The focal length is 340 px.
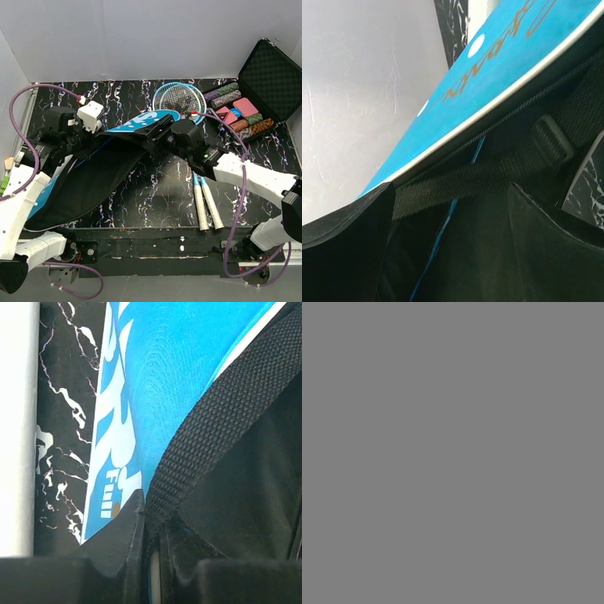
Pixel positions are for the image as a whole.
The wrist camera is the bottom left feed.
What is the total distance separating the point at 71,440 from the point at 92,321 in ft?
0.452

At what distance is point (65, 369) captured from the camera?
391 millimetres

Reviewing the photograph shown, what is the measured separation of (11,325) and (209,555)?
33.3 centimetres

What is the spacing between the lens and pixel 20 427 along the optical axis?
0.351 m

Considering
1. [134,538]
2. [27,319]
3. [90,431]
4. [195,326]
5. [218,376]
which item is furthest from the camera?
[90,431]

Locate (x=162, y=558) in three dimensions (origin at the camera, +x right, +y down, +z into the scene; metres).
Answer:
(0.003, 0.025, 0.081)

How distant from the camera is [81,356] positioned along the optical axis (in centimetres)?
38.9

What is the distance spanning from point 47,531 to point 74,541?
0.034 metres

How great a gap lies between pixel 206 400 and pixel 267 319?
3.6 cm

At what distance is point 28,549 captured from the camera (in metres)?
0.372

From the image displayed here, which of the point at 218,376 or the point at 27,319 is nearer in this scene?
the point at 218,376

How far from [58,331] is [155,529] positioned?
0.349 m

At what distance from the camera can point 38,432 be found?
1.297ft

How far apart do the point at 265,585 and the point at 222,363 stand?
0.304 feet

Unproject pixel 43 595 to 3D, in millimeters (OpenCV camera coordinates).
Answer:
(-10, 13, 31)

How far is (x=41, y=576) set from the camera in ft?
0.106

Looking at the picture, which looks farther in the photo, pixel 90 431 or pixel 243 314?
pixel 90 431

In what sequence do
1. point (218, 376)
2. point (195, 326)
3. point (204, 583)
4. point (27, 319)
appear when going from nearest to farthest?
point (204, 583)
point (218, 376)
point (195, 326)
point (27, 319)

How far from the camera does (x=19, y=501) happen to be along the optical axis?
0.356 metres

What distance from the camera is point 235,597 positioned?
3.1 cm

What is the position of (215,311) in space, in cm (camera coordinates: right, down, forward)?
(2.4, -5.3, 12.8)

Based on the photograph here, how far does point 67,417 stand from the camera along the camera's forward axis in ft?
1.285
